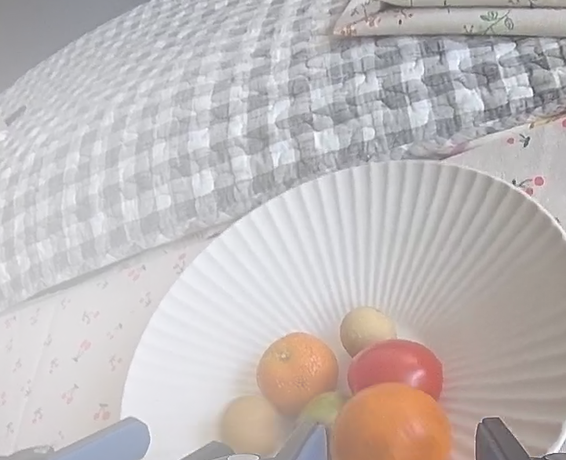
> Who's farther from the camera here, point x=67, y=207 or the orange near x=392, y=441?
point x=67, y=207
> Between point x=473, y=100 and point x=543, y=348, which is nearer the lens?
point x=543, y=348
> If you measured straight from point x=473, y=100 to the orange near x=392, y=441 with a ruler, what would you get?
22.3 centimeters
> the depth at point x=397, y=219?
28.7 centimeters
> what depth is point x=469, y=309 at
24.2 centimeters
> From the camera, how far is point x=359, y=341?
25.0 centimeters
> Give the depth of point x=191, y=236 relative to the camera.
41.1 centimeters
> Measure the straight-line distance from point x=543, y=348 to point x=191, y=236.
27.1 centimeters
